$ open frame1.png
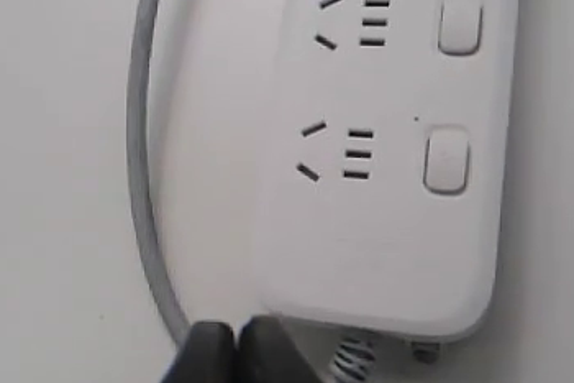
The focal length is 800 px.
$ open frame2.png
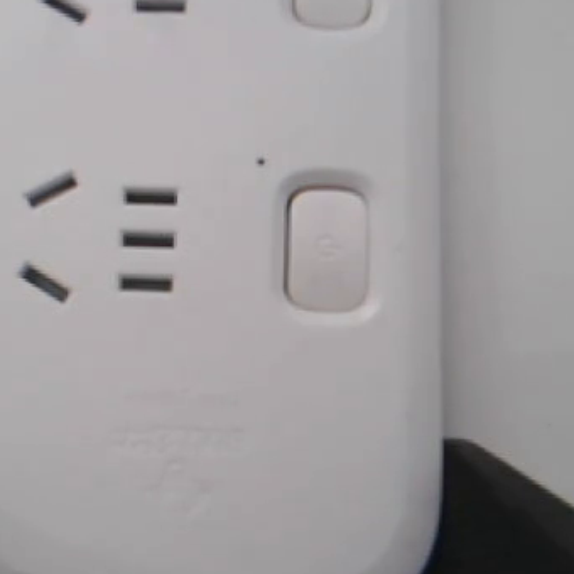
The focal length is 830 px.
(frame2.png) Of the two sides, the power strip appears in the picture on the left.
